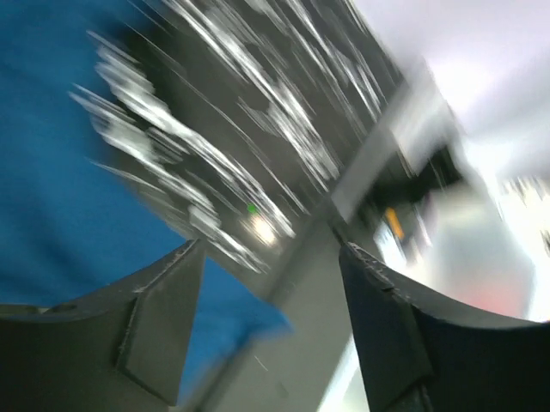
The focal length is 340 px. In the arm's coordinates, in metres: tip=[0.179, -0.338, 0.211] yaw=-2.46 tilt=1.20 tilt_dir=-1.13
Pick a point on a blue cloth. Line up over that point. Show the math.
Blue cloth: at (77, 232)
Spot straight below the gripper: (161, 275)
Offset right in the image: about -0.075 m
Offset up in the image: about 0.033 m
Image right, in the arm's axes = (cos(yaw), sin(yaw)) = (cos(-2.46), sin(-2.46)) = (-0.777, -0.630)
Image up, in the arm's axes = (-sin(yaw), cos(yaw)) = (0.630, -0.777)
Move = offset right * image right + offset up * image up = -0.075 * (-0.777, -0.630) + 0.033 * (0.630, -0.777) = (0.079, 0.022) m
Target = tip + move = (0.179, -0.338) + (0.079, 0.022) = (0.258, -0.316) m
Length of the move = sqrt(0.079^2 + 0.022^2) = 0.082 m
Lined up to begin with (within 0.02 m)? 0.082 >= 0.02, so no
